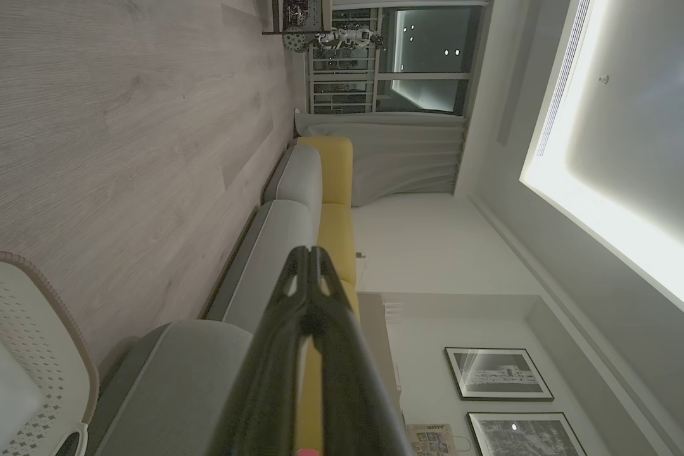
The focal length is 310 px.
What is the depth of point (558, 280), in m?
2.594
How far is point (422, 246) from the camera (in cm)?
303.1
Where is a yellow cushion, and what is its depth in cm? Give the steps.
Position in the image: (334, 146)
Edges: (325, 136), (325, 202)
Span in the image = 202 − 136 = 66 px
Physical span ≈ 64.4 cm
Distance from the camera = focal length × physical span ÷ span in the image = 310 × 64.4 ÷ 66 = 302.5 cm
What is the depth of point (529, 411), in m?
1.941
